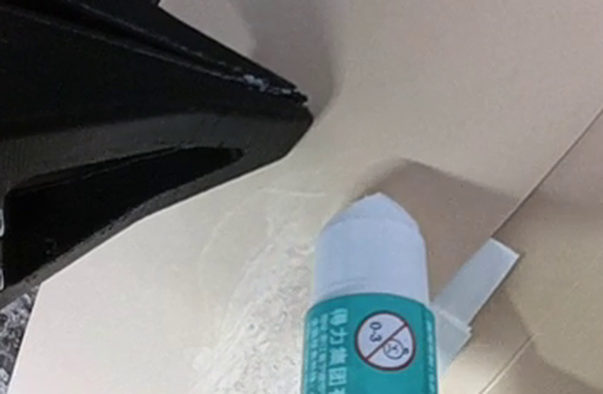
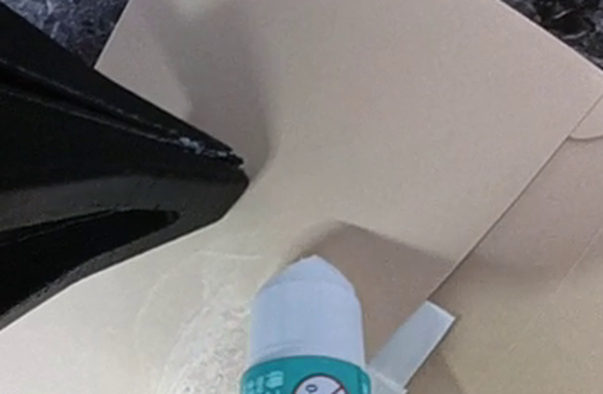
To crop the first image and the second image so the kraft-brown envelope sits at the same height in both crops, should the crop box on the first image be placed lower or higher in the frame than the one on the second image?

Higher.

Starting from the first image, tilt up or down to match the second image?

Up.

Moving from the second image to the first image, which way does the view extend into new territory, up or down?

Down.

